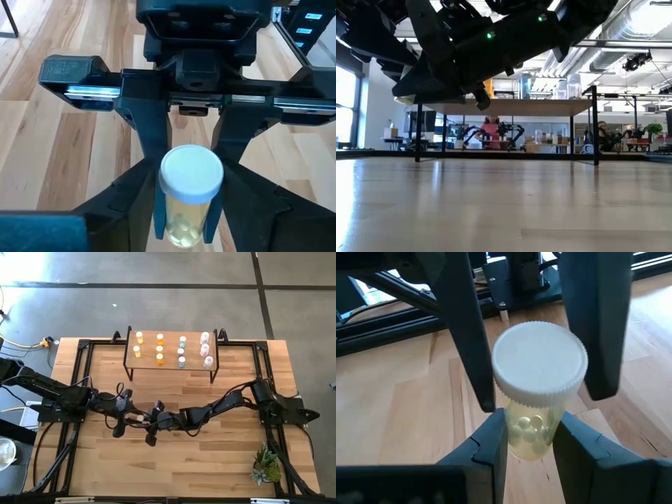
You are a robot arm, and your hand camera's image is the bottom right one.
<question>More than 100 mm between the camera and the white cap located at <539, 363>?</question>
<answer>Nope</answer>
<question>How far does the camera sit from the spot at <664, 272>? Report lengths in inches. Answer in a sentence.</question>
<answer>Along the camera's viewing axis, the spot at <664, 272> is 14.7 in out.</answer>
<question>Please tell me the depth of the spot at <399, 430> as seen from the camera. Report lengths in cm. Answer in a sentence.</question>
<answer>Seen from the camera, the spot at <399, 430> lies at a depth of 24.0 cm.</answer>
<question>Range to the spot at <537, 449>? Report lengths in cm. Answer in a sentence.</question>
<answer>The range from the camera to the spot at <537, 449> is 10.0 cm.</answer>
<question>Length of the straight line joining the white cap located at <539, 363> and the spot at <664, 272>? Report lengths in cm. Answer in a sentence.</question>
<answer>The Euclidean distance from the white cap located at <539, 363> to the spot at <664, 272> measures 44.5 cm.</answer>
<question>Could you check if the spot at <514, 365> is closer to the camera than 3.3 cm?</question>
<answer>Nope</answer>
